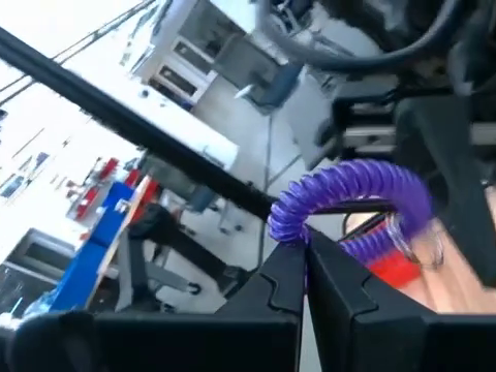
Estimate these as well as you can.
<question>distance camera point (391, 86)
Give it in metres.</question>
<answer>Around 0.162 m</answer>
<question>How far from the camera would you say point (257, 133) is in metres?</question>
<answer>Around 4.624 m</answer>
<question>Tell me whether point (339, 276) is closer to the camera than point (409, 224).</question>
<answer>Yes</answer>
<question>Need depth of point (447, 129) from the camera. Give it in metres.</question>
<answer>Around 0.136 m</answer>
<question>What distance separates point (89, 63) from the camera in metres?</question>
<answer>Around 3.976 m</answer>
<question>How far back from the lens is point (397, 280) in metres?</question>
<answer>Around 0.578 m</answer>
